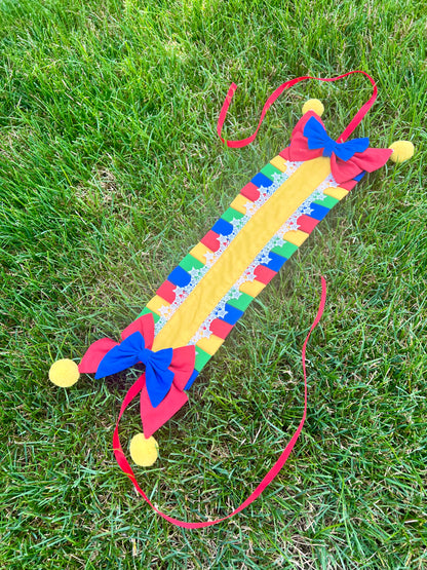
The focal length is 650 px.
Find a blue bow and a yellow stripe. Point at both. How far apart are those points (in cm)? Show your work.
Blue bow: pixel (145, 356), depth ≈ 57.5 cm
Yellow stripe: pixel (241, 253), depth ≈ 63.6 cm
Offset across the image ≈ 12.8 cm
Depth offset = 63.6 - 57.5 = 6.1 cm
Distance = √(offset across the image² + depth offset²) = √(12.8² + 6.1²) = 14.2 cm
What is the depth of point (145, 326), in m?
0.60
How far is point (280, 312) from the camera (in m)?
0.60
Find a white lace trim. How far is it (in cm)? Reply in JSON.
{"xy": [224, 245], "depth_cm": 64.3}
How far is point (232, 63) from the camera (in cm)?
75.2
